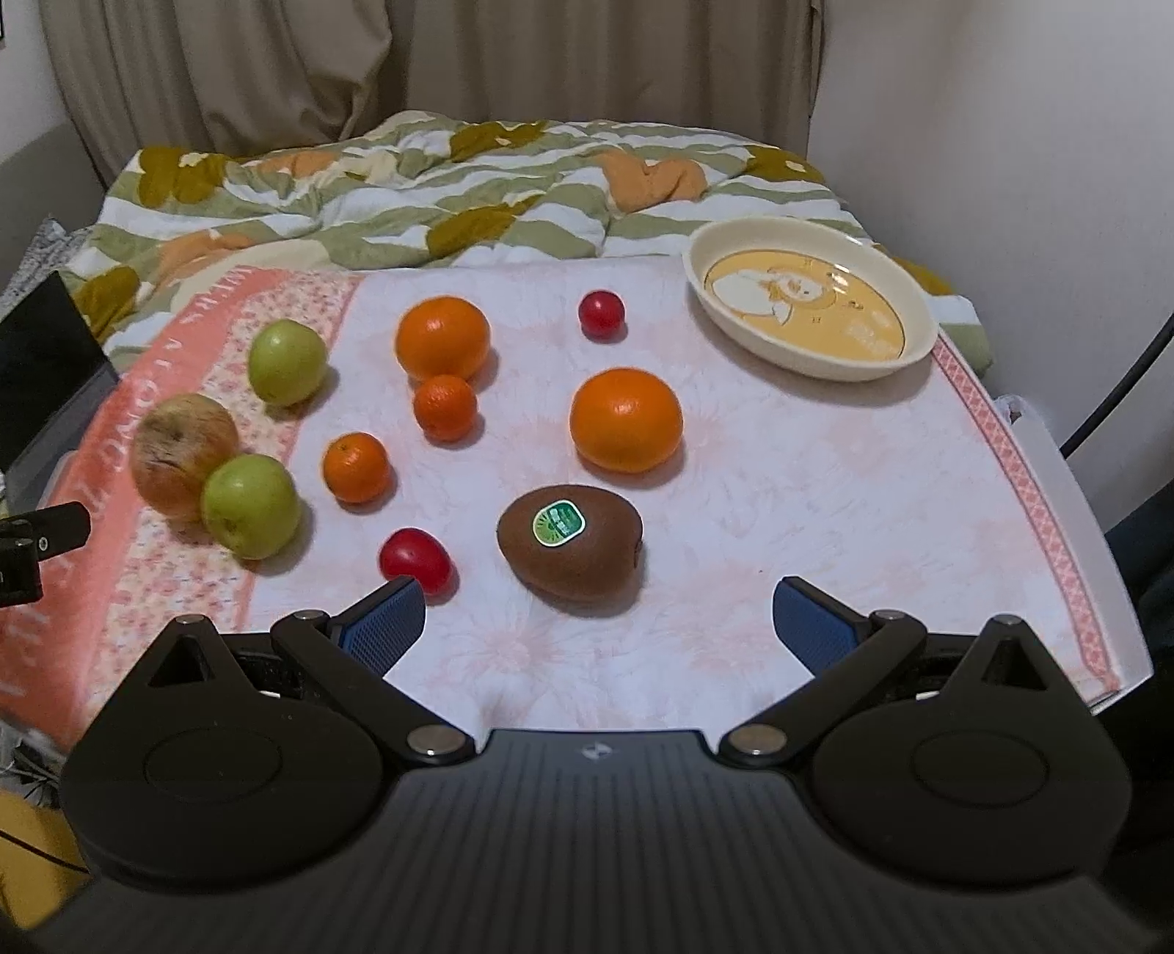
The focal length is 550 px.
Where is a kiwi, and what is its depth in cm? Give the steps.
Pixel: (569, 541)
Edges: (497, 530), (639, 552)
Apparent size = √((639 - 497)² + (552 - 530)²) = 144 px
Actual size ≈ 6.2 cm
Depth = focal length · actual size / apparent size = 550 · 6.2 / 144 = 23.7 cm
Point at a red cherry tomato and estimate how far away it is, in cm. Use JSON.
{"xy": [409, 551], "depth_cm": 23.1}
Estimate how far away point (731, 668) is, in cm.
22.2
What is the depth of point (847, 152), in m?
1.083
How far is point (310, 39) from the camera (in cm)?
90.9
